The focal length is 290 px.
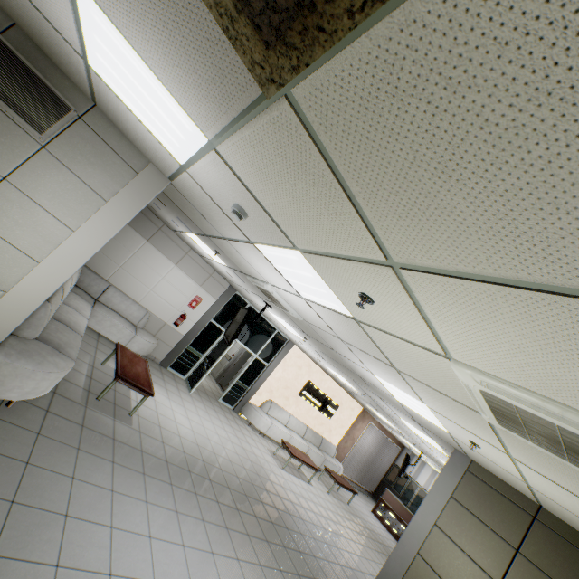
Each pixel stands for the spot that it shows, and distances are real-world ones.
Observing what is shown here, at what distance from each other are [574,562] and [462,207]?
17.7 ft

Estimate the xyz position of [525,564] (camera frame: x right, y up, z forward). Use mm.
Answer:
(3115, -3629, 3826)

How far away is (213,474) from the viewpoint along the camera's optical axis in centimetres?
563

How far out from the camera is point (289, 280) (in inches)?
138

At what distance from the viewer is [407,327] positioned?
7.13ft

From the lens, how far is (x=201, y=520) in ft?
13.9

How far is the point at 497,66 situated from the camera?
63 centimetres

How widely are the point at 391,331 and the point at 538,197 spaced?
181 cm

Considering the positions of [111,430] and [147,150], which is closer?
[147,150]

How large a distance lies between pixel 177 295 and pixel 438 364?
799cm

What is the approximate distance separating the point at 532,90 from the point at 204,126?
1.67m

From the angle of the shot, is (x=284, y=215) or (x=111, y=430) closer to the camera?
(x=284, y=215)

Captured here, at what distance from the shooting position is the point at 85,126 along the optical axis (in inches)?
123

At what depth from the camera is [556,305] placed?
1.05 meters

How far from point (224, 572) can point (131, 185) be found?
5.00 m

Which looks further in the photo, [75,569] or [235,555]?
[235,555]

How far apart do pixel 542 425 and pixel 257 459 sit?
25.7ft

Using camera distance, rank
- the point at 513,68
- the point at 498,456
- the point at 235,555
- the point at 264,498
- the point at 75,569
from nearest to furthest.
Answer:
the point at 513,68 < the point at 75,569 < the point at 498,456 < the point at 235,555 < the point at 264,498

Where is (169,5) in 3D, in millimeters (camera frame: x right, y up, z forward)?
(-482, 1140, 1164)

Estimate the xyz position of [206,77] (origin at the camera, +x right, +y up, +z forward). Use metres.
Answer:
(-0.39, 1.01, 1.38)

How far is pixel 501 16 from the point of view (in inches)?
22.4

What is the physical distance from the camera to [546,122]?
65cm

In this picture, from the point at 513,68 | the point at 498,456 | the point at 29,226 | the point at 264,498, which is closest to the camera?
the point at 513,68
